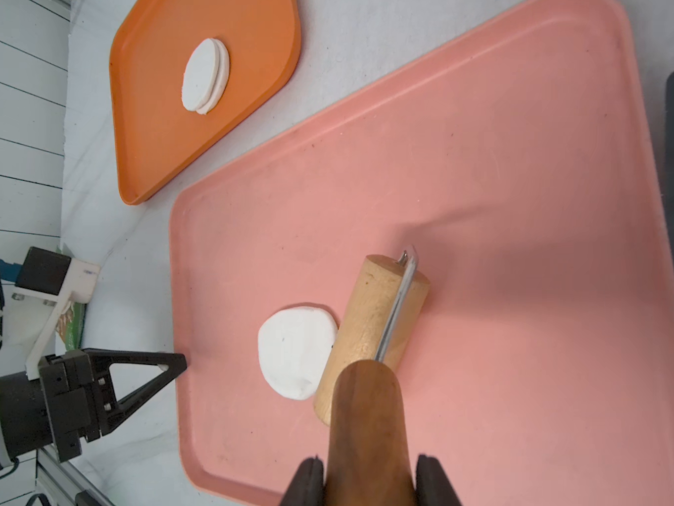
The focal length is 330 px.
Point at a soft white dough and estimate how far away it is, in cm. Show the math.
Location: (299, 332)
Endpoints: (276, 391), (307, 306)
Size in pixels = sqrt((307 - 276)^2 + (391 - 306)^2) = 90 px
Physical size ≈ 6.8 cm
Depth = focal length * physical size / size in pixels = 330 * 6.8 / 90 = 24.9 cm
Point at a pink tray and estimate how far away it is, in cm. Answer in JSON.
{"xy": [484, 159], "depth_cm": 19.1}
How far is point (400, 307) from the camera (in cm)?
15.1
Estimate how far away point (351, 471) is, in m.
0.075
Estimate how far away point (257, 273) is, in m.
0.288
